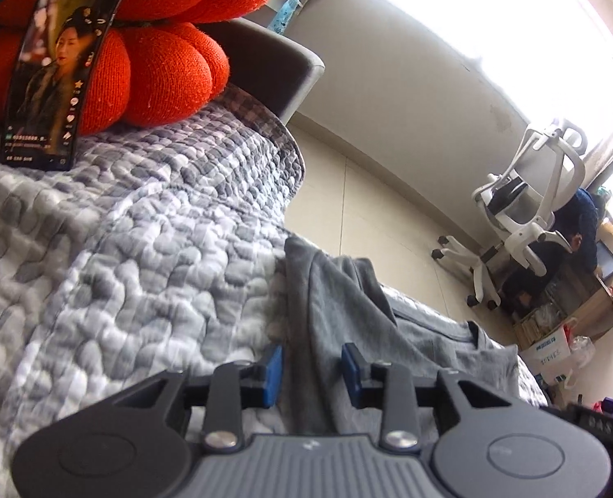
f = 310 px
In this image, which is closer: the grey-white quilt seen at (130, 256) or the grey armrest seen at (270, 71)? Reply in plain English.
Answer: In the comparison between the grey-white quilt seen at (130, 256) and the grey armrest seen at (270, 71), the closer to the camera is the grey-white quilt.
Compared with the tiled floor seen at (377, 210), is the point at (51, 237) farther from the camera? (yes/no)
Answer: no
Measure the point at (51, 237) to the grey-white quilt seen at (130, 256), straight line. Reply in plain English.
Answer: The distance from the point at (51, 237) to the grey-white quilt seen at (130, 256) is 55 mm.
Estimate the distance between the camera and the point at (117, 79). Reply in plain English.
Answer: The point at (117, 79) appears at a camera distance of 195 mm.
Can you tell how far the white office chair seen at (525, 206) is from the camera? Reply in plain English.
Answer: The depth of the white office chair seen at (525, 206) is 1245 mm.
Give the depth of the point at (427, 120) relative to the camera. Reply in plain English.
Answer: From the lens, the point at (427, 120) is about 1775 mm away.
